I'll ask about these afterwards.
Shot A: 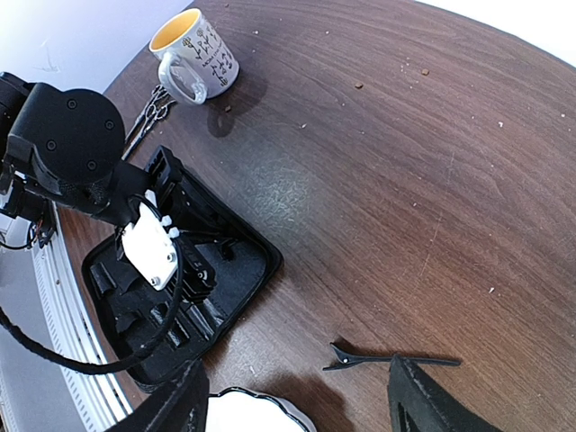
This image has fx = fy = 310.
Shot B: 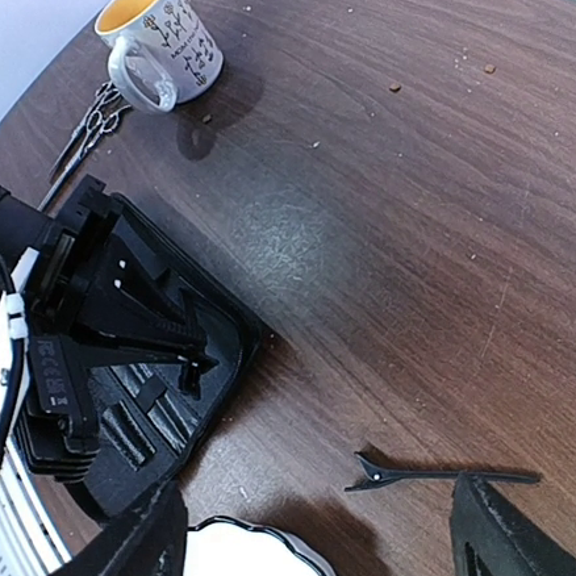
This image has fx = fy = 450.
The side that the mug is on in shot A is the left.
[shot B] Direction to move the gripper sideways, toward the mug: left.
